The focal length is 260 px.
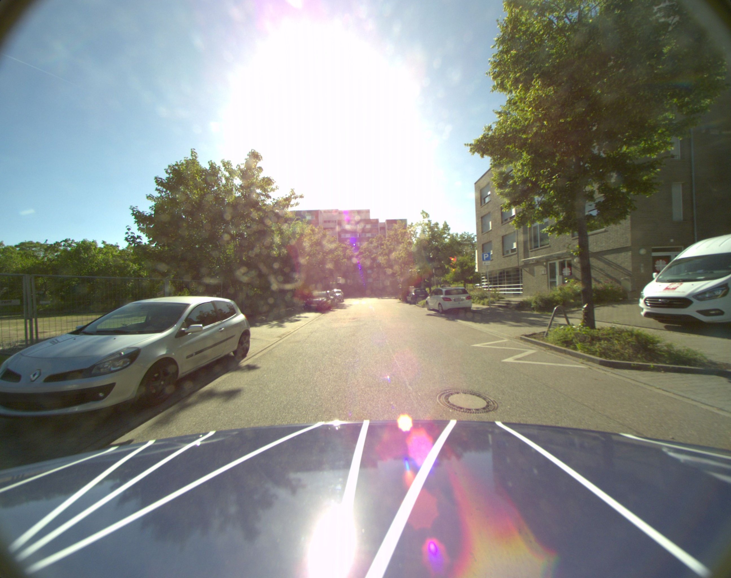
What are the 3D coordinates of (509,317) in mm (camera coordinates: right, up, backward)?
(6803, -1198, -12273)

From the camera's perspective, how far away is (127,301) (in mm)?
31881

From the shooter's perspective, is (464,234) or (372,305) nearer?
(372,305)

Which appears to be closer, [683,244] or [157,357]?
[157,357]

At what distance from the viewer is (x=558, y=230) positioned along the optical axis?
7951 mm

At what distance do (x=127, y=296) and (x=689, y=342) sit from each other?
4475cm

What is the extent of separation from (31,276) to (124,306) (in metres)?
19.7

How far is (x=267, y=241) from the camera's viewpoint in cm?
1560

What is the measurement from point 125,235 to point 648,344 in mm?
16211

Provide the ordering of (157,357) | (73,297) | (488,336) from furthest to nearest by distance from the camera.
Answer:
(73,297) > (488,336) > (157,357)

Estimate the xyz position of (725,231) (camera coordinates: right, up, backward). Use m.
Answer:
(16.73, 2.80, -11.97)

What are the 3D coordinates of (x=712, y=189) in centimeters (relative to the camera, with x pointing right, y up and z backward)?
(1612, 476, -1199)

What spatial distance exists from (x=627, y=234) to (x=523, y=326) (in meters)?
7.84

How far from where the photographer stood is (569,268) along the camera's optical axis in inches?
631

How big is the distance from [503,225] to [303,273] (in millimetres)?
18479

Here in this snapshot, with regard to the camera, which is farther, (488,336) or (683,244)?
(683,244)

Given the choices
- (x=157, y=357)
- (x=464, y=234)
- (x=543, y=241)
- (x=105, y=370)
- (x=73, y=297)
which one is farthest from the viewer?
(x=464, y=234)

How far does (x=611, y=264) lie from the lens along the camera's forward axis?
12934 millimetres

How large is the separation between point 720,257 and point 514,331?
5.39 meters

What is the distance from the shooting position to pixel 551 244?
16997mm

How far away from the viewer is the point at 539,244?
738 inches

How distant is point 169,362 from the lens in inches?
149

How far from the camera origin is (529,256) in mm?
19252
